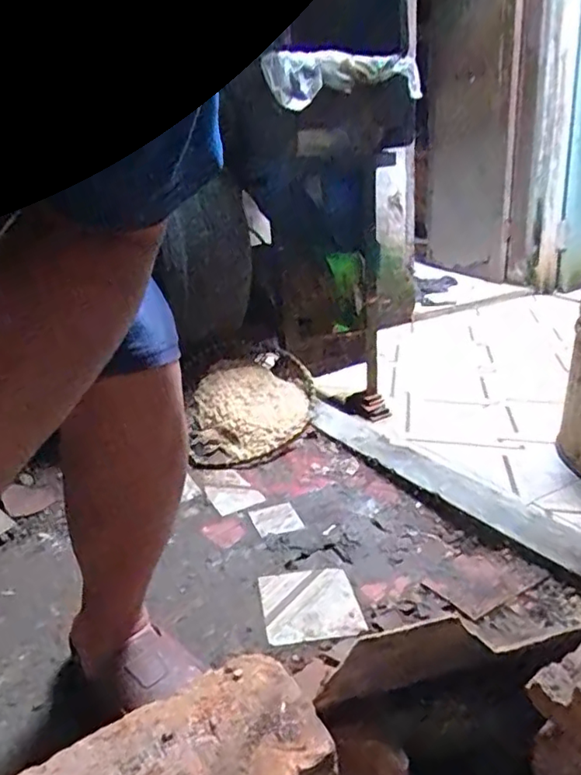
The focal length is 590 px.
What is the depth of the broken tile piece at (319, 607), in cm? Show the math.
Endpoints: (263, 615), (357, 601)
Actual span: about 13.0 cm
Apparent span = sqrt((357 - 263)^2 + (615 - 601)^2) = 95 px
Distance from the camera = focal length * actual span / apparent span = 590 * 13.0 / 95 = 80.7 cm
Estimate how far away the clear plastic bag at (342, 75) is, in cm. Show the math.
Endpoints: (265, 82), (419, 78)
Actual span: about 32.7 cm
Apparent span = sqrt((419 - 265)^2 + (82 - 78)^2) = 154 px
Distance from the camera = focal length * actual span / apparent span = 590 * 32.7 / 154 = 125.3 cm
